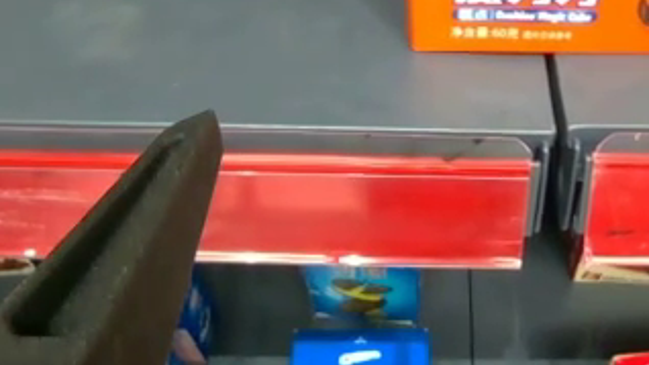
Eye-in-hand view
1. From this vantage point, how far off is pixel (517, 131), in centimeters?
Around 21.3 centimeters.
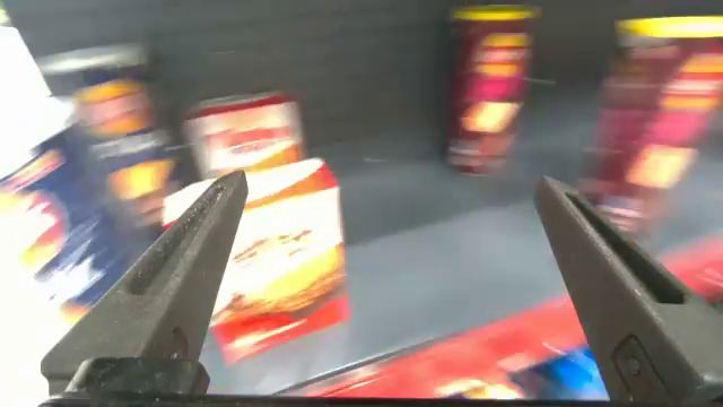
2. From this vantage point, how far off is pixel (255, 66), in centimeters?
Around 41.8 centimeters.
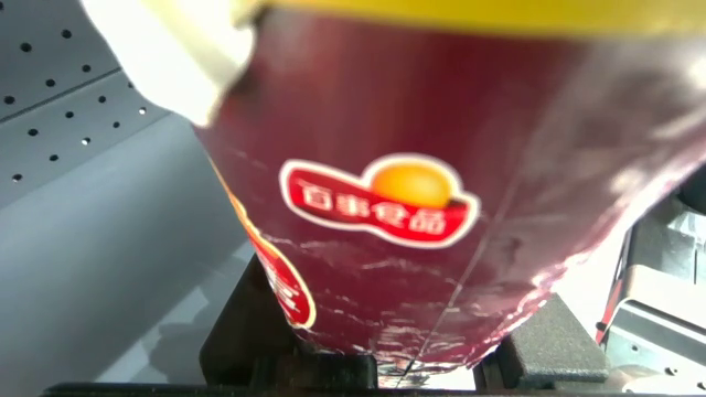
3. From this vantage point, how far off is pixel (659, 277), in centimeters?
Around 39.5 centimeters.
